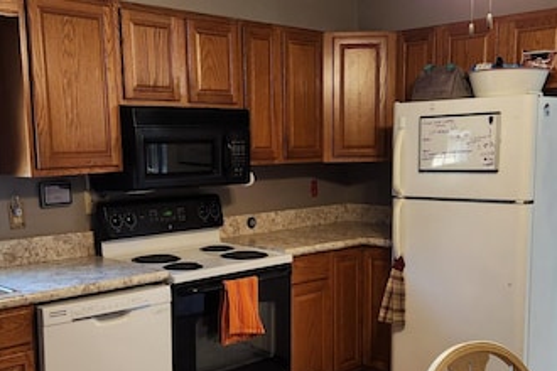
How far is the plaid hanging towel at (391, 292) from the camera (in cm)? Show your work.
Opposite edges: (398, 256), (397, 328)
Actual size ≈ 37.1 cm
Size in pixels = √((398 - 397)² + (328 - 256)²) = 72 px
Focal length ≈ 700 px
Depth = focal length × actual size / size in pixels = 700 × 37.1 / 72 = 360.7 cm
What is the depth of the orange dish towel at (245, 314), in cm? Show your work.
Opposite edges: (242, 277), (242, 341)
Actual size ≈ 28.8 cm
Size in pixels = 341 - 277 = 64 px
Depth = focal length × actual size / size in pixels = 700 × 28.8 / 64 = 315.0 cm
